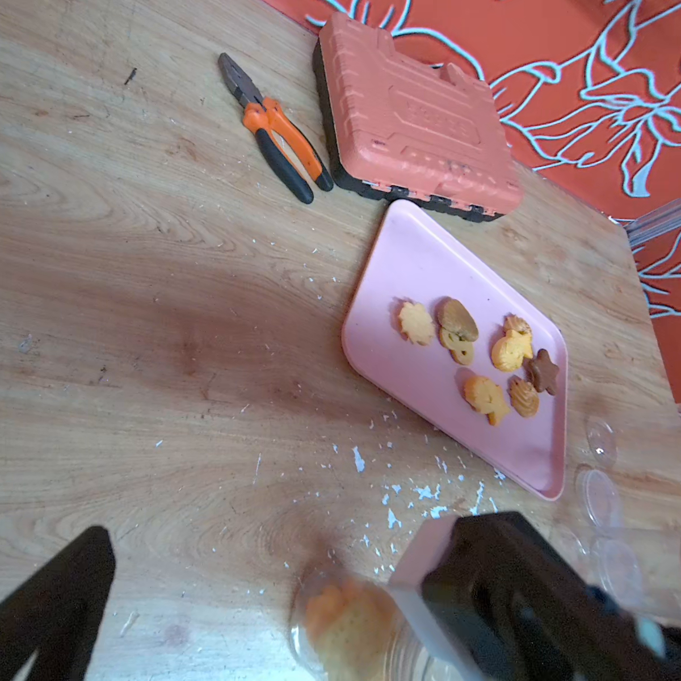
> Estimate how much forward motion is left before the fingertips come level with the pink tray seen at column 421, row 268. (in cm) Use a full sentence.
Looking down the gripper's axis, the fingertips are behind the pink tray seen at column 421, row 268 by 35.9 centimetres.
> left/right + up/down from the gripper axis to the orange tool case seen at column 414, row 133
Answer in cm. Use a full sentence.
The alignment correction needed for the orange tool case seen at column 414, row 133 in the gripper frame is 13.0 centimetres right and 7.9 centimetres up.
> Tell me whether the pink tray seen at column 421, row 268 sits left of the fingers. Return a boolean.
False
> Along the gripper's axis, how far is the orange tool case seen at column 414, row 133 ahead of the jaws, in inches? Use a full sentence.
Ignoring sideways offset, the orange tool case seen at column 414, row 133 is ahead of the fingertips along the tool axis by 15.6 inches.
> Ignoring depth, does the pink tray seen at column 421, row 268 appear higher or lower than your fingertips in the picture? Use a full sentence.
The pink tray seen at column 421, row 268 is higher in the picture.
